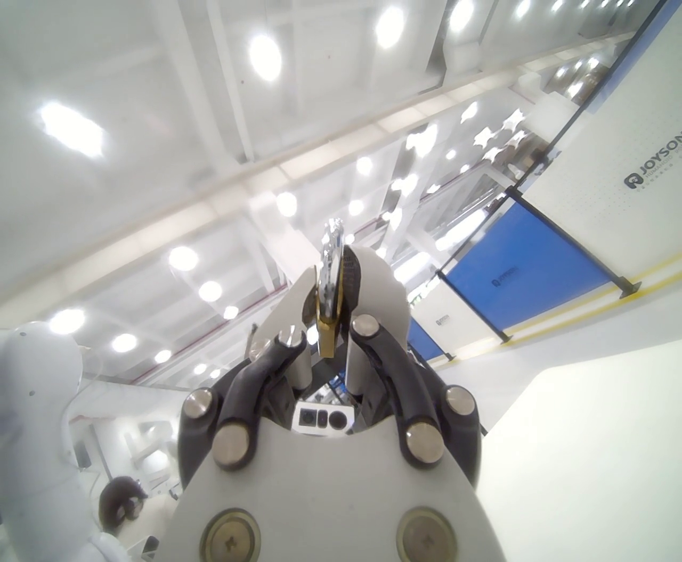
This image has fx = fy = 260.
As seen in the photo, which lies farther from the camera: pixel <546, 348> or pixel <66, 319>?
pixel <66, 319>
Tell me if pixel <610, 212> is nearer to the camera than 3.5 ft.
No
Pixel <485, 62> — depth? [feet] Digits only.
14.2
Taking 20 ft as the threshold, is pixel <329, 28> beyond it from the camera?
No
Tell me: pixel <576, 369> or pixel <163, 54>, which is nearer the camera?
pixel <576, 369>
